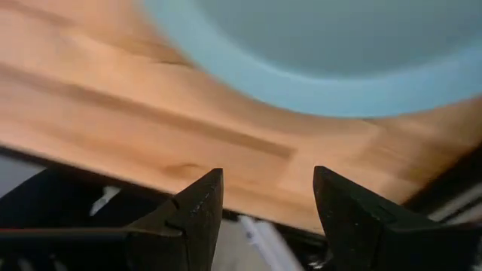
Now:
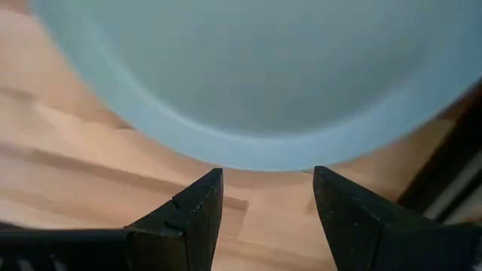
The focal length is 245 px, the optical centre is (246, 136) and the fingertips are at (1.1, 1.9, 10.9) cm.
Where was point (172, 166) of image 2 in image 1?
[220, 107]
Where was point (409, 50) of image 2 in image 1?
out of view
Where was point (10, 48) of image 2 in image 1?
out of view
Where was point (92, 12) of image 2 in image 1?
out of view
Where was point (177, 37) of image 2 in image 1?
out of view
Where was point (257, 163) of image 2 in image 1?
[309, 109]
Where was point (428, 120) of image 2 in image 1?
out of view
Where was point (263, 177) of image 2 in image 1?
[315, 124]
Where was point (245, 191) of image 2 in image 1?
[292, 137]
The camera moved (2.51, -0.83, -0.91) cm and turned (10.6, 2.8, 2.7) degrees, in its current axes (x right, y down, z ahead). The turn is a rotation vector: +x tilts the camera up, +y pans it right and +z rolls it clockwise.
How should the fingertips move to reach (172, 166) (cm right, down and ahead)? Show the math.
In image 1: (220, 107)
Lens distortion: small
Without the rotation = (220, 107) rotated by (-10.6, -2.8, -2.7) degrees = (208, 154)
Disparity in x = 208 - 172 = 36 px
Pixels from centre = 208 - 246 = -38 px
Depth = (focal length · move right - pixels from centre · move ahead) / disparity = (245 · 2.51 - (-38) · (-0.91)) / 36 = (614.95 - 34.58) / 36 = 580.37 / 36 = 16.1 cm
Right of the camera = (x - centre x) · depth / focal length = (172 - 246) · 16.1 / 245 = -4.9 cm
Down from the camera = (y - centre y) · depth / focal length = (166 - 136) · 16.1 / 245 = 2.0 cm
From the fingertips = (right, down, depth) - fingertips = (-4.9, 2.0, 16.1) - (1.1, 1.9, 10.9) = (-6.0, 0.1, 5.2) cm
Between the fingers? no
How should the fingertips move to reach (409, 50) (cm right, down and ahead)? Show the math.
In image 1: out of view, so can't triangulate
Depth ≈ 11.0 cm
Right of the camera = (x - centre x) · depth / focal length = (409 - 246) · 11.0 / 245 = 7.3 cm
Down from the camera = (y - centre y) · depth / focal length = (50 - 136) · 11.0 / 245 = -3.9 cm
From the fingertips = (right, down, depth) - fingertips = (7.3, -3.9, 11.0) - (1.1, 1.9, 10.9) = (6.2, -5.8, 0.1) cm
Between the fingers? no
